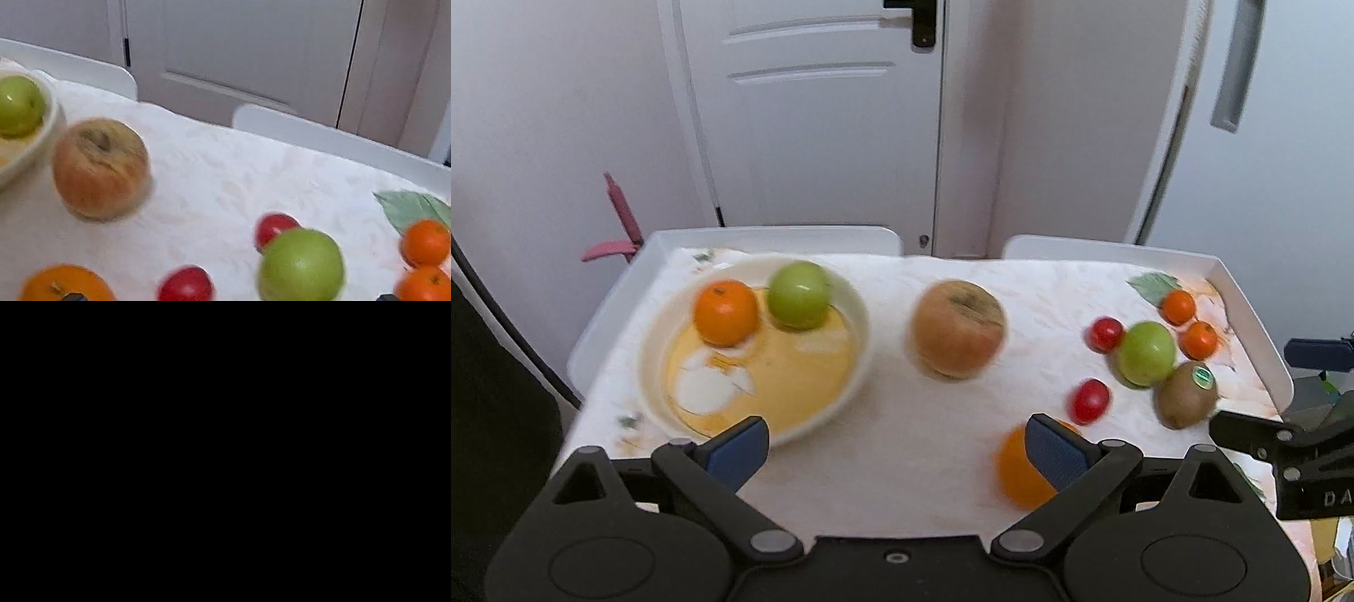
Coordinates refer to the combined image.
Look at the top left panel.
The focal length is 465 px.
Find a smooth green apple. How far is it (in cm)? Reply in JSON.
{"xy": [302, 271], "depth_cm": 26.6}
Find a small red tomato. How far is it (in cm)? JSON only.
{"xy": [185, 291], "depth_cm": 27.3}
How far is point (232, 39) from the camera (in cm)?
135.5
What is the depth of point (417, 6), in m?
1.048
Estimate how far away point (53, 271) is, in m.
0.250
